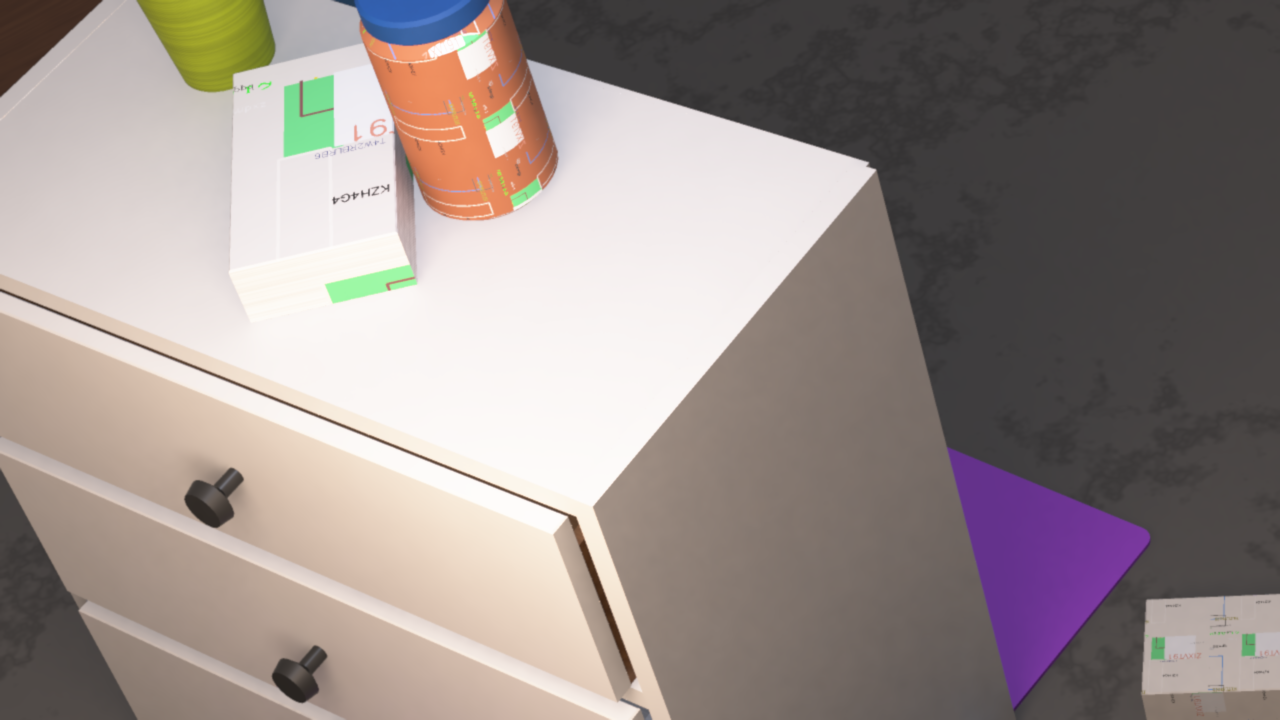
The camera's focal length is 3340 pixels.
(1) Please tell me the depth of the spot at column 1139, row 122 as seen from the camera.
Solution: Roughly 7.6 feet from the viewpoint.
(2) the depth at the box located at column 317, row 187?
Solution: Somewhere near 5.6 feet.
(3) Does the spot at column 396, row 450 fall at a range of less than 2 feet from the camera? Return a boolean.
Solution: false
